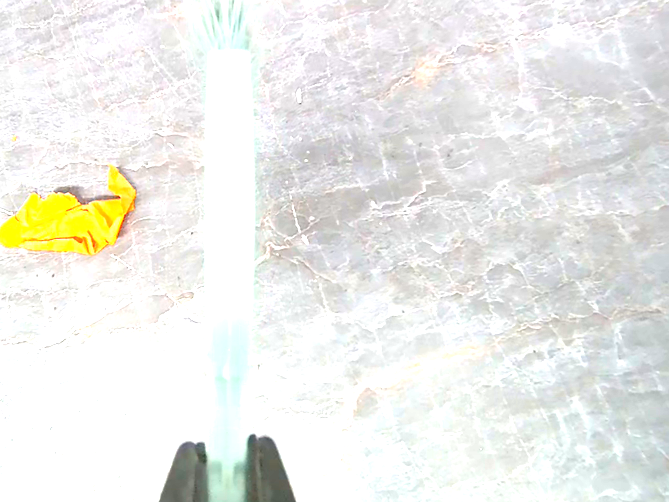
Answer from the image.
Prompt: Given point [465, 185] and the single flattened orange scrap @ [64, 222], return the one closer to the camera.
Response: The single flattened orange scrap @ [64, 222].

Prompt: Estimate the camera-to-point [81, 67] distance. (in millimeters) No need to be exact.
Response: About 250 mm.

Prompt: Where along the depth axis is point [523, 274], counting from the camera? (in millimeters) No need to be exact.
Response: About 301 mm.

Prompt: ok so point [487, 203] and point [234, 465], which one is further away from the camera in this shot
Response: Point [487, 203].

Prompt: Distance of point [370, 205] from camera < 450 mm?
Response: Yes.

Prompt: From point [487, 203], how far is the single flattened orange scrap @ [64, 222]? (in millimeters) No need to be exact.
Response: About 264 mm.

